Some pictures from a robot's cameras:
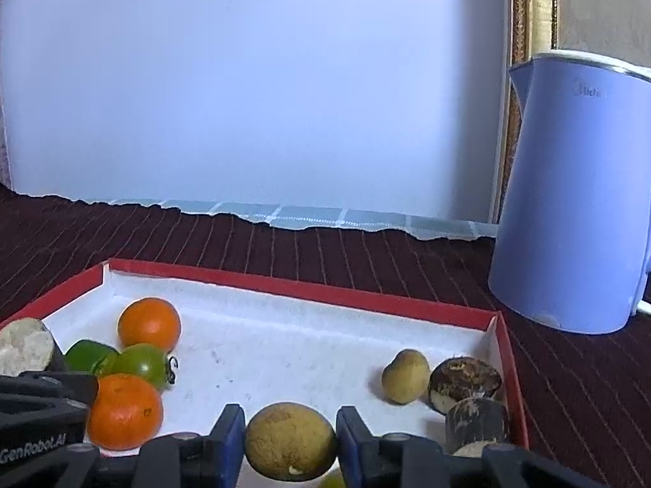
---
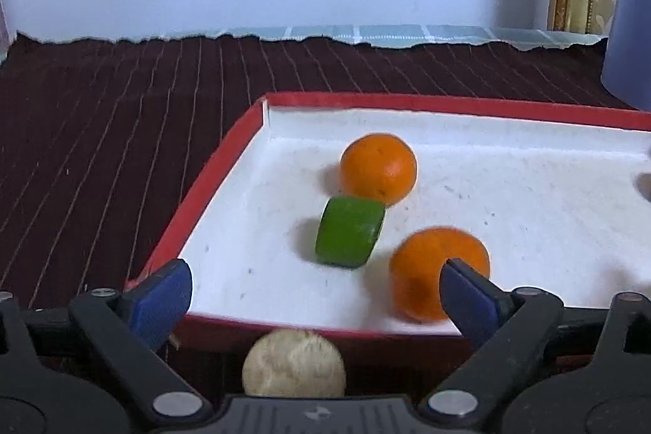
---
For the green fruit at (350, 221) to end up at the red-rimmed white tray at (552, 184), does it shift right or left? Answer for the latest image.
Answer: Right
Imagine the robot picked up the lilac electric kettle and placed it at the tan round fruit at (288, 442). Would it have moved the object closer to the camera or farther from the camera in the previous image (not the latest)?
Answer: Closer
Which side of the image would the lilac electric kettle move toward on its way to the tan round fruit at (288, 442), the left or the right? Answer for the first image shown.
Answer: Left
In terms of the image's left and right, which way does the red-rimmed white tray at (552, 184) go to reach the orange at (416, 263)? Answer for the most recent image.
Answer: Left
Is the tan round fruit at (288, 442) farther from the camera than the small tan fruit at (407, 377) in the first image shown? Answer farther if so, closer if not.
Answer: Closer
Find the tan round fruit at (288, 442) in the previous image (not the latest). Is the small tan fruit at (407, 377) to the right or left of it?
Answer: Right
